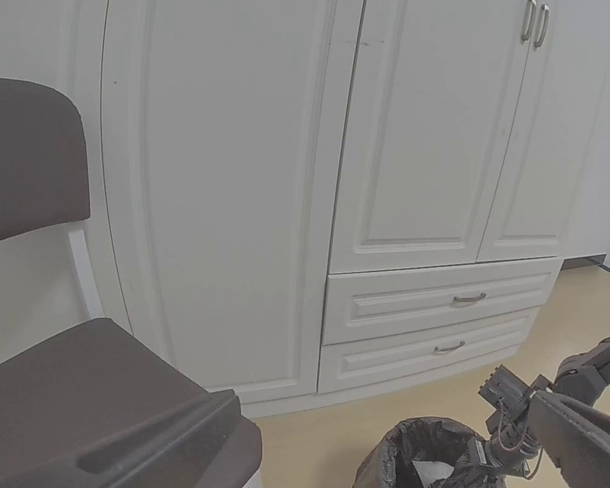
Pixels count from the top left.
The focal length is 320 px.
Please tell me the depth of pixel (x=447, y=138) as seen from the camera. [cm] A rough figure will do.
~58 centimeters
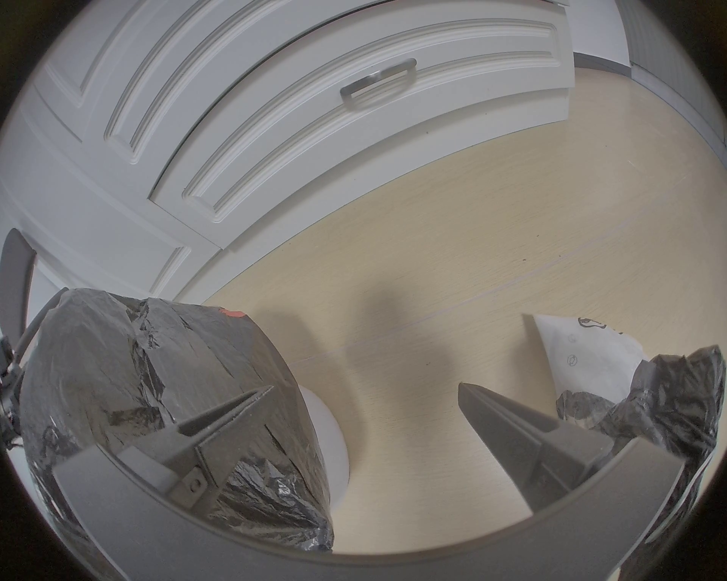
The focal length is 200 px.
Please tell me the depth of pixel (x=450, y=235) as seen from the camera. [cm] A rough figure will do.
~23 centimeters
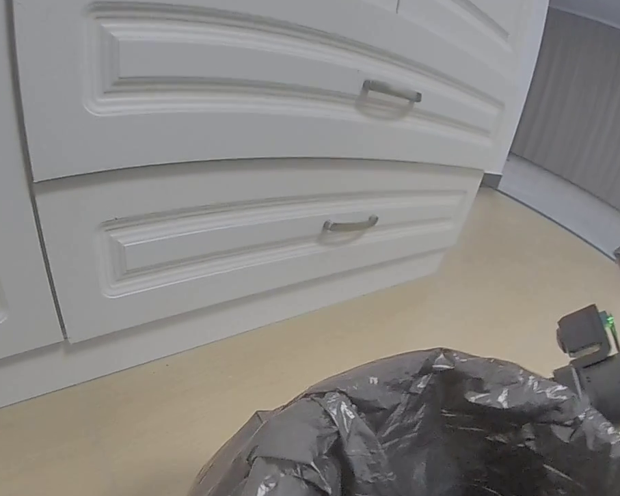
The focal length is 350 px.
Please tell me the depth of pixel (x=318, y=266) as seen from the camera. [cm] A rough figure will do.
~54 centimeters
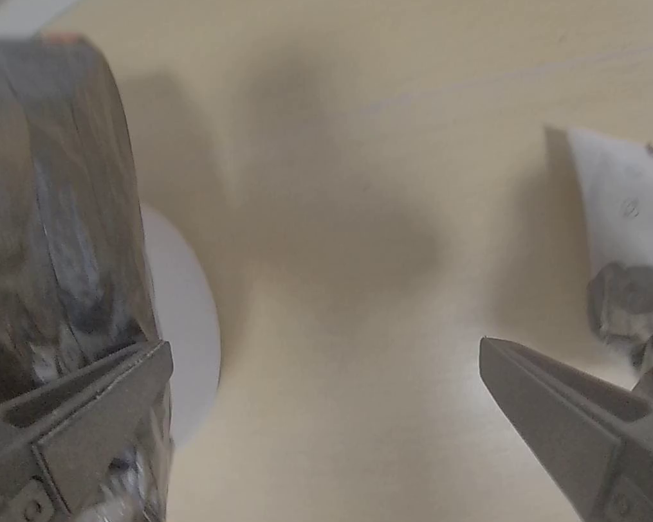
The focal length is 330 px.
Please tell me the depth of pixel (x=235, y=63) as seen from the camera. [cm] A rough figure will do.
~20 centimeters
